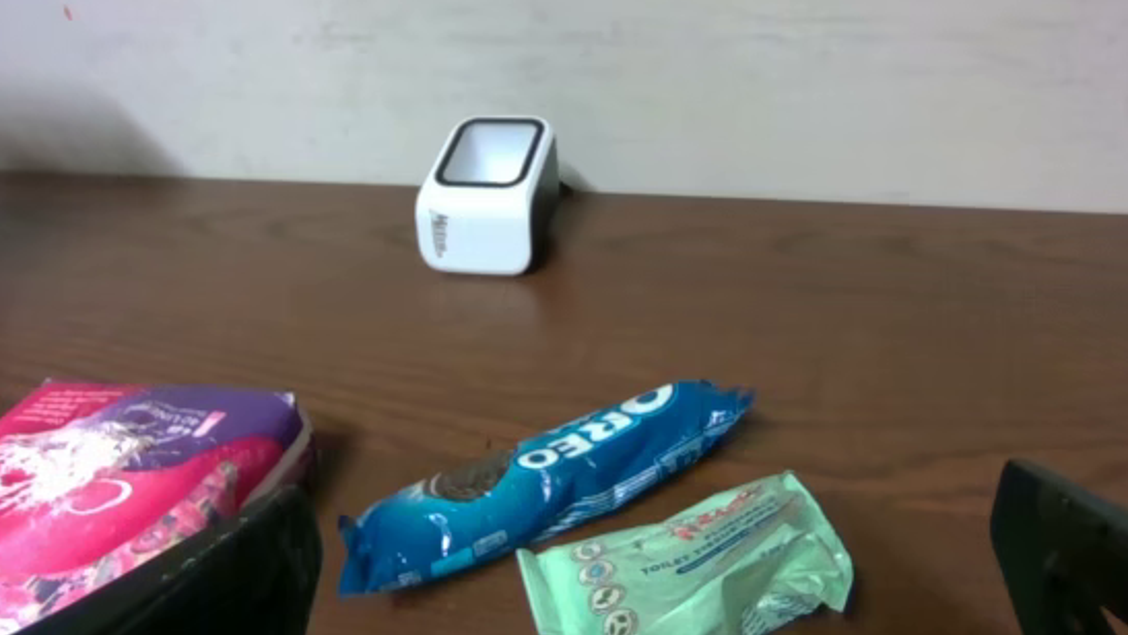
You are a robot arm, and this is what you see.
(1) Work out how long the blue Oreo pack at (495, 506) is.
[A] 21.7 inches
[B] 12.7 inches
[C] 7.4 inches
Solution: C
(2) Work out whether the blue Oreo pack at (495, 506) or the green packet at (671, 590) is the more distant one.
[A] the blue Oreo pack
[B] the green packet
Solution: A
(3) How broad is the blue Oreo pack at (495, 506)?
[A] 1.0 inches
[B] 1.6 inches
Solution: B
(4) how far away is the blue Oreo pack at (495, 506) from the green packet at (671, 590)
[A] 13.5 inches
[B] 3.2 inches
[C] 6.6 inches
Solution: B
